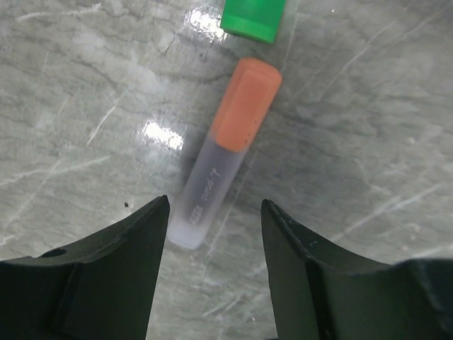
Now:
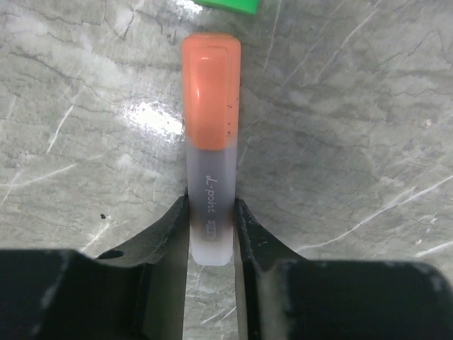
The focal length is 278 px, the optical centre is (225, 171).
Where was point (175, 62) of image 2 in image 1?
[204, 76]
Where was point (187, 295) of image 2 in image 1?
[193, 286]
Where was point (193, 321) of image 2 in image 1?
[195, 313]
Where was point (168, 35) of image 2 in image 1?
[201, 55]
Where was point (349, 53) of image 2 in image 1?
[346, 78]
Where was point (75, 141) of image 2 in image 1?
[112, 136]
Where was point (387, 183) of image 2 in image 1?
[377, 191]
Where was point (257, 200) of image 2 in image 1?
[263, 198]
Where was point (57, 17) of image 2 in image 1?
[113, 35]
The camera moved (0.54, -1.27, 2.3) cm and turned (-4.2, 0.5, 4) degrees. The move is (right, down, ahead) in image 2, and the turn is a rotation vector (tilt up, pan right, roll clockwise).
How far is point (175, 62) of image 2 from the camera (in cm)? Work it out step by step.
Match in image 1: (204, 76)
Lens distortion: small
Without the rotation = (204, 76) rotated by (4.2, -0.5, -4) degrees = (193, 54)
Parallax in x = 193 − 175 = 18 px
Pixels from centre = 193 − 225 = -32 px
Depth = (focal length × move right − pixels from centre × move ahead) ÷ parallax = (278 × 0.54 − (-32) × 2.3) ÷ 18 = (150.12 − (-73.6)) ÷ 18 = 223.72 ÷ 18 = 12.4 cm
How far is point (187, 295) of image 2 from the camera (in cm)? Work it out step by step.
Match in image 1: (193, 286)
Lens distortion: small
Without the rotation = (193, 286) rotated by (4.2, -0.5, -4) degrees = (199, 265)
Parallax in y = 265 − 295 = -30 px
Pixels from centre = 265 − 171 = 94 px
Depth = (focal length × move down − pixels from centre × move ahead) ÷ parallax = (278 × (-1.27) − 94 × 2.3) ÷ (-30) = (-353.06 − 216.2) ÷ (-30) = -569.26 ÷ (-30) = 19.0 cm
